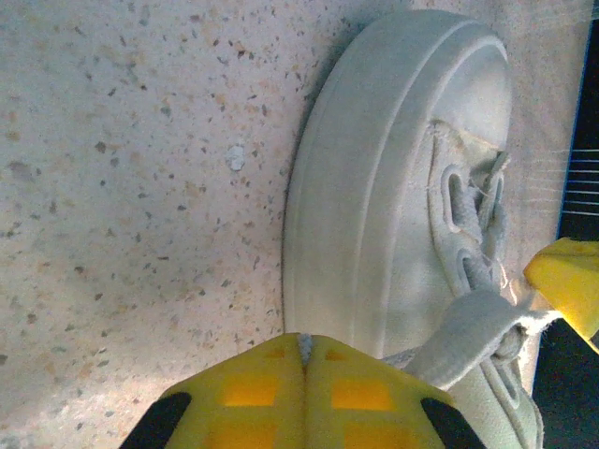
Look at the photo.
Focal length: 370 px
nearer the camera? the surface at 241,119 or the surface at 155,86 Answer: the surface at 155,86
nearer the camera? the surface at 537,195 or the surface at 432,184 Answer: the surface at 432,184
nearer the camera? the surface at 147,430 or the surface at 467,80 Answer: the surface at 147,430
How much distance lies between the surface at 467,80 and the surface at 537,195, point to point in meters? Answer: 0.399 m
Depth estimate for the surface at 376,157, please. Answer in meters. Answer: 0.115 m
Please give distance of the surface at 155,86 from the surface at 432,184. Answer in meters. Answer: 0.089 m
